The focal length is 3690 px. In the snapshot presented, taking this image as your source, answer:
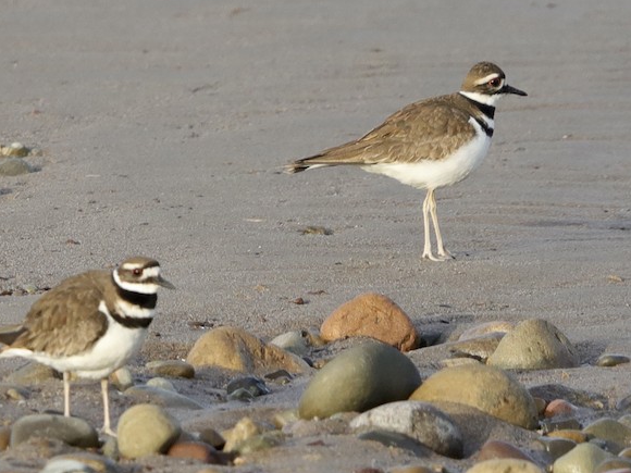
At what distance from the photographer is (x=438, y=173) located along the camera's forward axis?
20.0m

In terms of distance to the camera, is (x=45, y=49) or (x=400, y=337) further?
(x=45, y=49)

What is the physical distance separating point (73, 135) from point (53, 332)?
8608 millimetres

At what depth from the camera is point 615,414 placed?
15.0 meters

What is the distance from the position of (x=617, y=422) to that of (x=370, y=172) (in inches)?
279

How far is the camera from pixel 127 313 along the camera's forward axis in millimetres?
13805

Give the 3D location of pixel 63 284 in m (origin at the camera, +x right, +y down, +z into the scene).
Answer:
(-0.98, 0.19, 14.37)

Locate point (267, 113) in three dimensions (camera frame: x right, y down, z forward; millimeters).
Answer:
(-306, -779, 23407)

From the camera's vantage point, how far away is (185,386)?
15109mm

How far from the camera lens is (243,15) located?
2744 centimetres

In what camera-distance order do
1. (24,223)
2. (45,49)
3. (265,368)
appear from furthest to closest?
1. (45,49)
2. (24,223)
3. (265,368)

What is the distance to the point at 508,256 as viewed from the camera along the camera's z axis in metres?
19.3

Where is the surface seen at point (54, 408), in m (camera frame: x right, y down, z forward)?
(-1.01, 0.66, 14.29)

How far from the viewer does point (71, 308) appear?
13.8 meters

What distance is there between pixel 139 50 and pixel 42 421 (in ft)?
42.1

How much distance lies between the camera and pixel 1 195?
20095mm

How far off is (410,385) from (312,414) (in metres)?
0.58

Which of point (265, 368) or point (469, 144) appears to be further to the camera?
point (469, 144)

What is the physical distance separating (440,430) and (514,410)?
77 centimetres

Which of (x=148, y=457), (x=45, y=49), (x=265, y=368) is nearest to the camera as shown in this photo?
(x=148, y=457)

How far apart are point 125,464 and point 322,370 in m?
1.69

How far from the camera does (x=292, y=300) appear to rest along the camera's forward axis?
685 inches

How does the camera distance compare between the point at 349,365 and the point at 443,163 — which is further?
the point at 443,163
